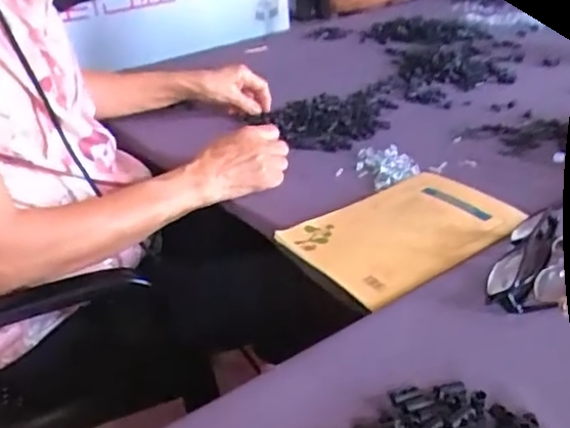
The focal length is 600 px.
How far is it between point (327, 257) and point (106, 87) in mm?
514

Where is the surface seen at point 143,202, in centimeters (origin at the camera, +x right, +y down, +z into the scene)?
(-14.3, -1.2, 60.5)

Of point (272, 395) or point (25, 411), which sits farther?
point (25, 411)

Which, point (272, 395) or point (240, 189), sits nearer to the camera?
point (272, 395)

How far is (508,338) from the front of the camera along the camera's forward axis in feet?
1.393

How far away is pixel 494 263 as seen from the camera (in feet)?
1.642

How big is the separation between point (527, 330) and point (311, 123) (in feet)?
1.603

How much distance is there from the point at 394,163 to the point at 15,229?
0.434 metres

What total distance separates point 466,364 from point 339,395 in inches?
3.66

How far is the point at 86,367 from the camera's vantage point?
74.6cm

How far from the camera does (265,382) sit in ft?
1.271

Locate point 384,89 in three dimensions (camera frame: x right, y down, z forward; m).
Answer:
(0.165, -0.206, 0.989)

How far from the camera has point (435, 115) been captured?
0.894 m

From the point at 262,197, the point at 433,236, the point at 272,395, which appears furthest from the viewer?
the point at 262,197

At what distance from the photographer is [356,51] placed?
4.118ft

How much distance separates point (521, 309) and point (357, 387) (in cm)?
15.3

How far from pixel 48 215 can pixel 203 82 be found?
393 mm

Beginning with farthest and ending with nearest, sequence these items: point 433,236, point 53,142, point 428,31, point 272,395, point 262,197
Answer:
point 428,31 > point 262,197 > point 53,142 > point 433,236 > point 272,395

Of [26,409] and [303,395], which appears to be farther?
[26,409]

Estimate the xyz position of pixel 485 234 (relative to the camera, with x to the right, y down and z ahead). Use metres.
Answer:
(0.191, 0.020, 0.567)

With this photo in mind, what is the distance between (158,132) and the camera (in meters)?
0.921

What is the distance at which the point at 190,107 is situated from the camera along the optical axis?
90.5 cm

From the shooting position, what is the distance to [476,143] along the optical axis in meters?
0.788
